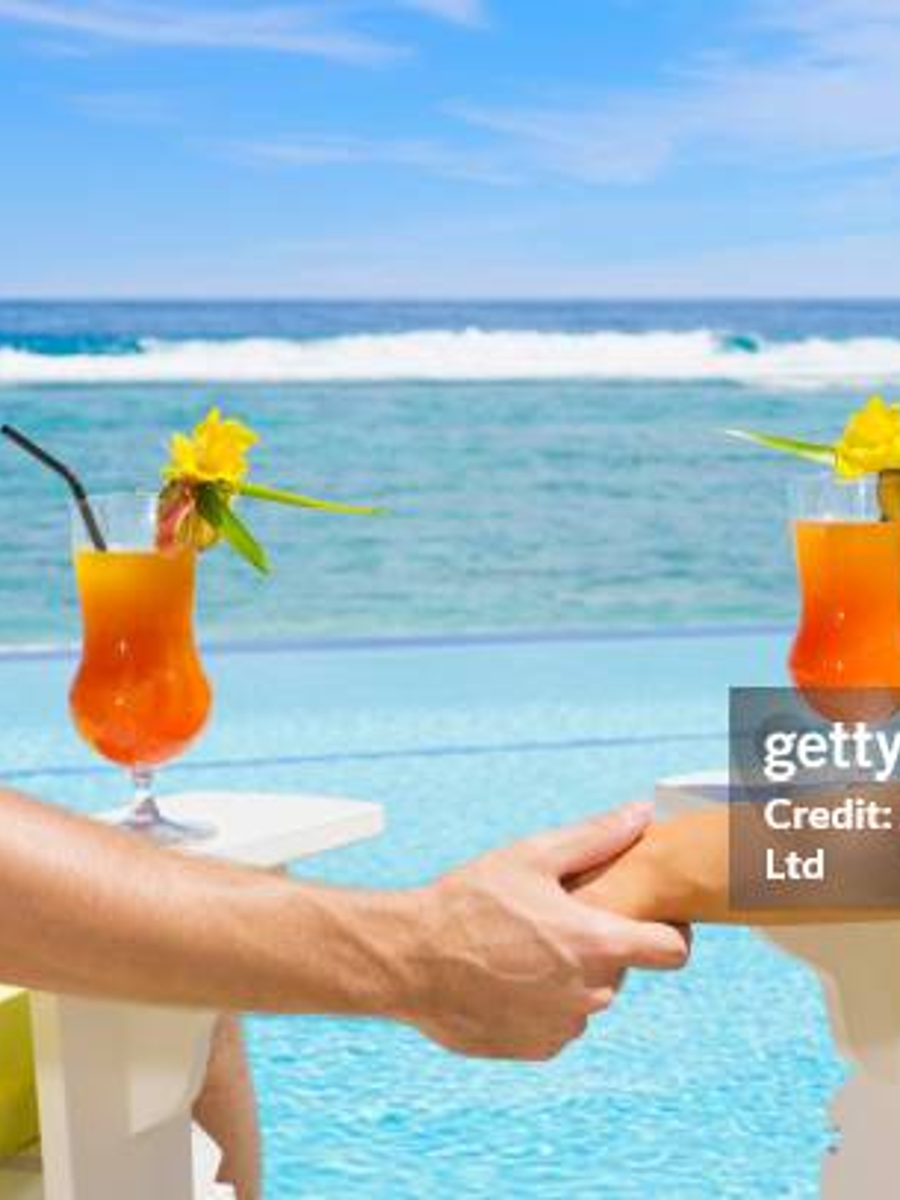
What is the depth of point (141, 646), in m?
1.494
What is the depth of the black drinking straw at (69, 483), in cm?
148.8
